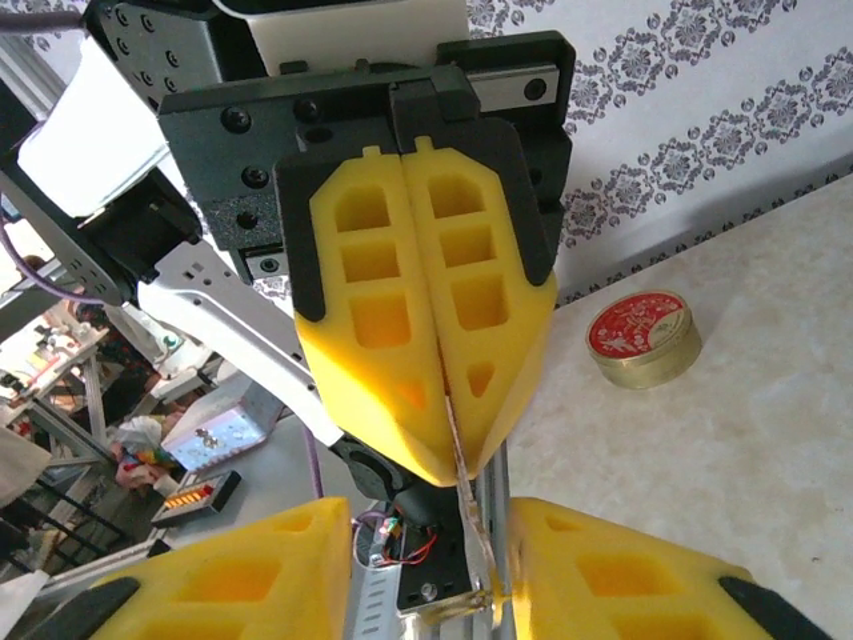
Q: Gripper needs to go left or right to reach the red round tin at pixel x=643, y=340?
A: right
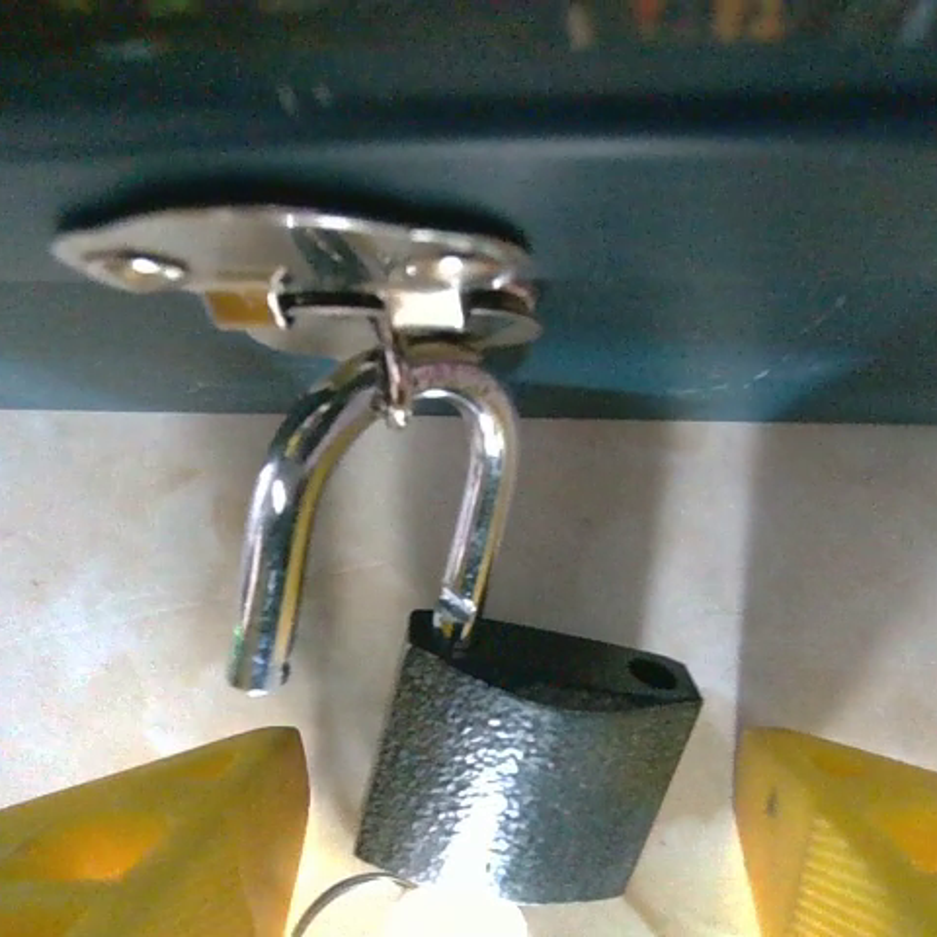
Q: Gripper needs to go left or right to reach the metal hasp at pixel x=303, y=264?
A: left
